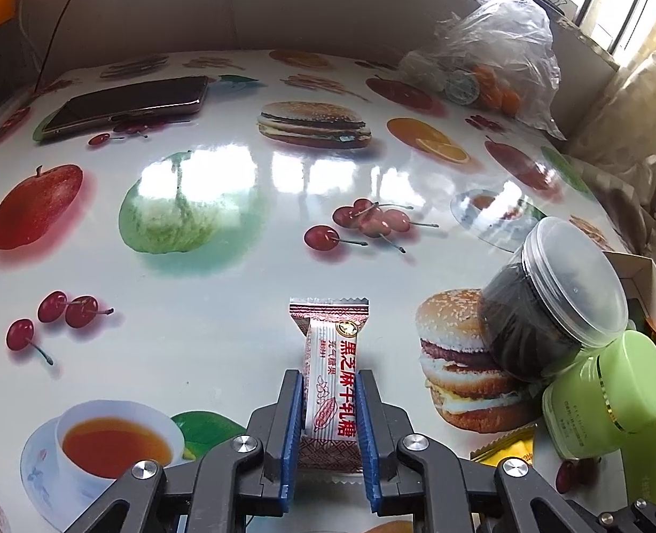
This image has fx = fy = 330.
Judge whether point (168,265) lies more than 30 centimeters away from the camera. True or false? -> false
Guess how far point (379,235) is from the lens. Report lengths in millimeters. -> The camera is 188 millimeters from point (379,235).
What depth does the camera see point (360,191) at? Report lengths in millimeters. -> It's 209 millimeters away.
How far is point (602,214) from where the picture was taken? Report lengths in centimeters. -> Close to 29.8 centimeters.
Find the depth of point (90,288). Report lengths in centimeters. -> It's about 13.3 centimeters away.
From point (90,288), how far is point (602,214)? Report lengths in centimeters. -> About 49.2 centimeters.
